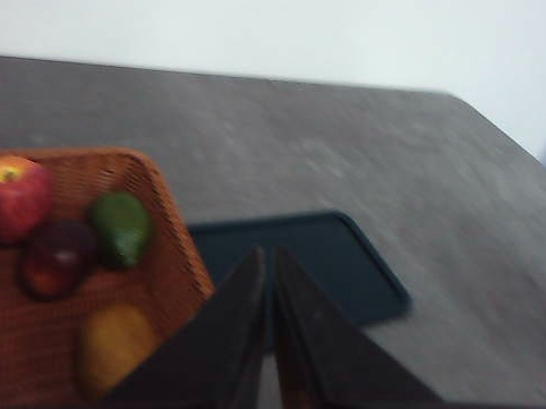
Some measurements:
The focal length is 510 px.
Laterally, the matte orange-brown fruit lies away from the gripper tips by 4 inches to the left.
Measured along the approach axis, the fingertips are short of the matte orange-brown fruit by 7 inches.
